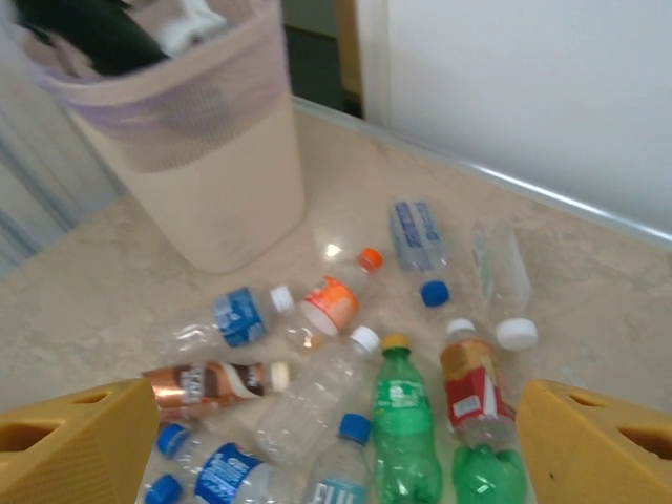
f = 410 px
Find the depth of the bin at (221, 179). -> 46.3 cm
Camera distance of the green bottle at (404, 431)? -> 37.4 cm
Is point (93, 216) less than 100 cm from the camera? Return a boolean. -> true
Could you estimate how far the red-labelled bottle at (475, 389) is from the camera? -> 37.7 cm
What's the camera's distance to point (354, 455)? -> 38.6 cm
